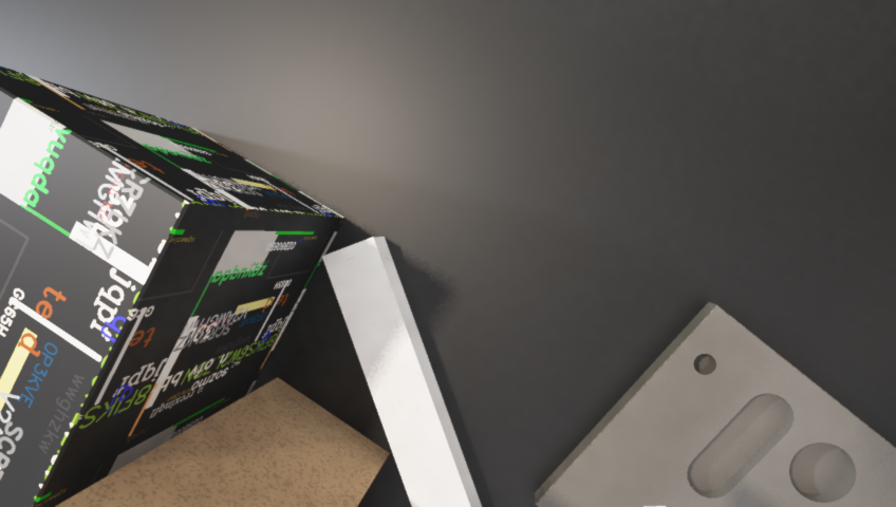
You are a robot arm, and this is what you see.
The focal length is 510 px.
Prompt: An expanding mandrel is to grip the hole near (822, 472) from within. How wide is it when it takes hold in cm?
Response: 2.7 centimetres

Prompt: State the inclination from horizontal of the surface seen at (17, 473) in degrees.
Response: 0°

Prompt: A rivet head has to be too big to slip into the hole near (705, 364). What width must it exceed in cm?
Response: 1.0 centimetres

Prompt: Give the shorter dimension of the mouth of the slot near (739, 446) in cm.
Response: 2.1 centimetres

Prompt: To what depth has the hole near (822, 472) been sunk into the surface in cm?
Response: 0.8 centimetres

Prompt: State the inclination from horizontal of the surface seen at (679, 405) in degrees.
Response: 0°

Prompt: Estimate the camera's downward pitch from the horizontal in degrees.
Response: 81°

